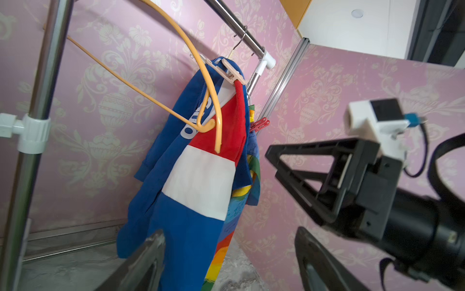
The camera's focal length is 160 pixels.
Euclidean distance to the red clothespin from fingertips ... 297 mm
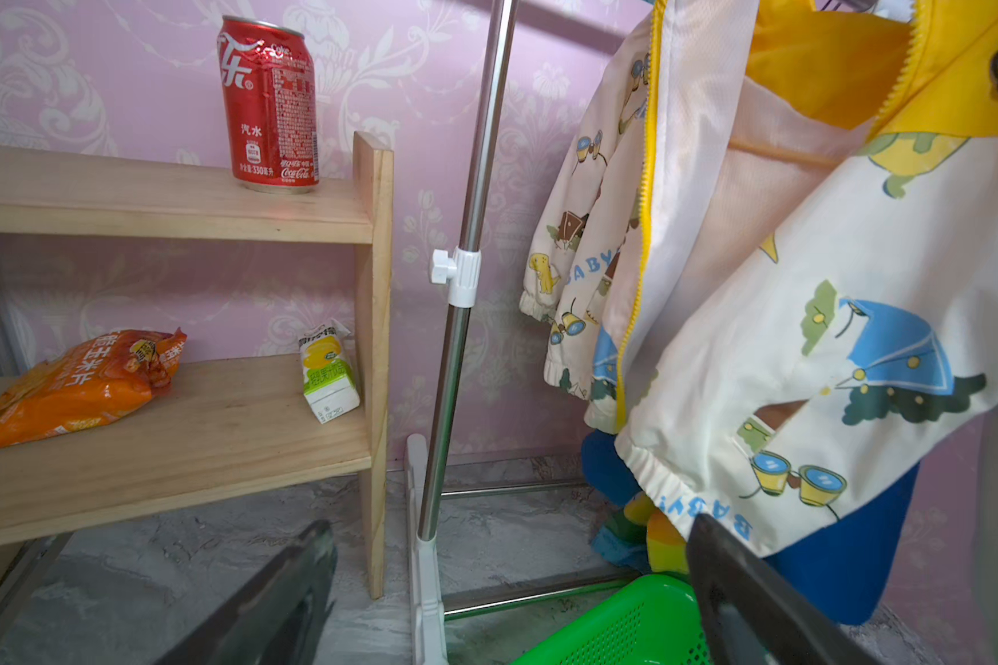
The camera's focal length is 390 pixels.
Euclidean distance to the orange snack bag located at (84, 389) from fingertips ... 435 mm
